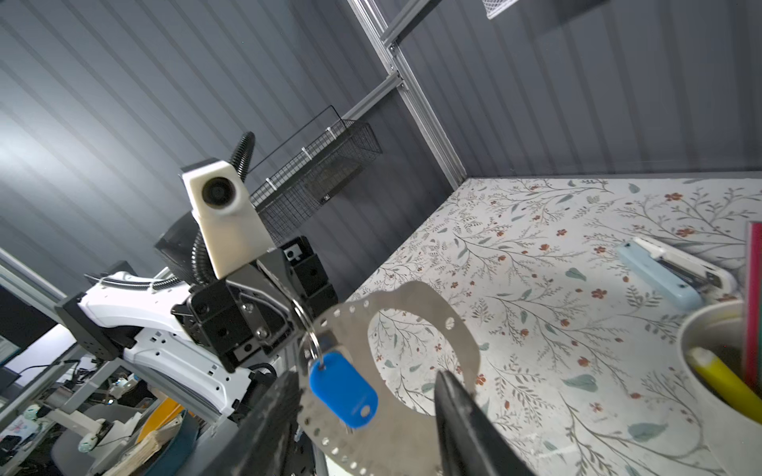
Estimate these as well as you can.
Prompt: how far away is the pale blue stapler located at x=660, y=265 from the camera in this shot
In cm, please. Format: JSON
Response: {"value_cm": 32.5}

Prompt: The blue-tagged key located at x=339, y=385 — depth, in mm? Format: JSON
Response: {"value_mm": 132}

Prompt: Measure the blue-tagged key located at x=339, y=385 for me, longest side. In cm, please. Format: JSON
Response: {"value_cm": 3.7}

